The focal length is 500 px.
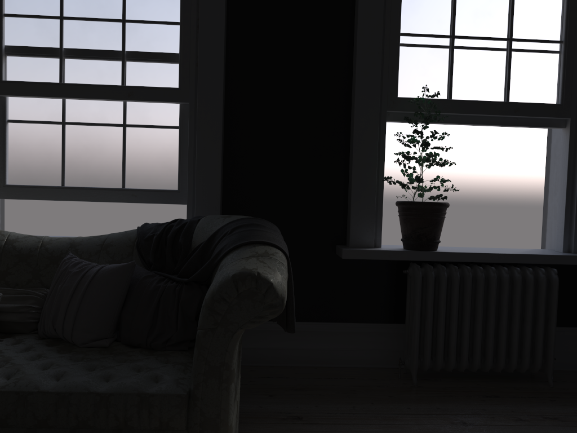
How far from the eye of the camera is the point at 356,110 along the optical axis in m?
3.55

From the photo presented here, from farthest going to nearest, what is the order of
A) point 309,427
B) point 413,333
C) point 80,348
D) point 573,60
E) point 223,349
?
point 573,60 → point 413,333 → point 309,427 → point 80,348 → point 223,349

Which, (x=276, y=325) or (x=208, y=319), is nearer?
(x=208, y=319)

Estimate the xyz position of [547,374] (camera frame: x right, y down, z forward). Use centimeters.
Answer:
(181, 103, 348)

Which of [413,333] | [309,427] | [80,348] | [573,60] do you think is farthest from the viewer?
[573,60]

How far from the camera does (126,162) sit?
360cm

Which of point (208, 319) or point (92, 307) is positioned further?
point (92, 307)

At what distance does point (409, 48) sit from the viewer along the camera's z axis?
360 centimetres

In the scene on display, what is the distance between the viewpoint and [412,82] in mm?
3619

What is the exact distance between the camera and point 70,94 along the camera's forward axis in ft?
11.4

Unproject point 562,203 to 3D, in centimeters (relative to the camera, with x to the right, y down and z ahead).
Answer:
(205, -17, 374)

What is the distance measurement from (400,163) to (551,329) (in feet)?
5.10

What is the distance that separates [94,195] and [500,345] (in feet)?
9.97

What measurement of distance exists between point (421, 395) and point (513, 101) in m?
2.20

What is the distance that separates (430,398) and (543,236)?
6.03ft

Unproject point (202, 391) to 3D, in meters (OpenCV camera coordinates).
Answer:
(-0.35, 0.68, 2.05)

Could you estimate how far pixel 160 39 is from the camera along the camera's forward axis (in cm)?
352

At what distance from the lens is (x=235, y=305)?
2.04 meters

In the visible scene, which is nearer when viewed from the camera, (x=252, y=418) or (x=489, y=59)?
(x=252, y=418)

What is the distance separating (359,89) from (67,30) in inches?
82.0

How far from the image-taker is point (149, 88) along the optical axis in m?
3.51

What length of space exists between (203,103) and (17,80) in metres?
1.30

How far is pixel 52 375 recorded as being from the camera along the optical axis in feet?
7.12
